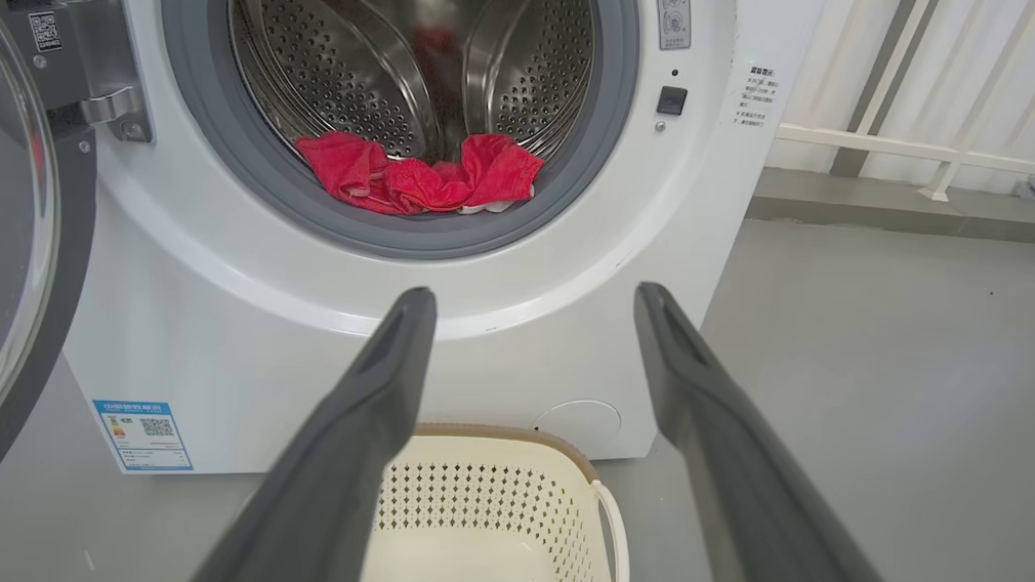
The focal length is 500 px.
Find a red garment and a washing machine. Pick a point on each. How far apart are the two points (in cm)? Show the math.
Red garment: at (379, 183), depth: about 52.3 cm
Washing machine: at (174, 11), depth: about 36.3 cm
Offset across the image: about 15.0 cm
Depth offset = 52.3 - 36.3 = 16.0 cm
Straight-line distance = sqrt(offset across the image^2 + depth offset^2) = sqrt(15.0^2 + 16.0^2) = 21.9 cm
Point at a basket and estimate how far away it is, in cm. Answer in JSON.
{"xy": [493, 491], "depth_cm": 56.3}
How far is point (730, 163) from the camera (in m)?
0.45
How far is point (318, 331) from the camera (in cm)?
50.7
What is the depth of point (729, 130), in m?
0.43
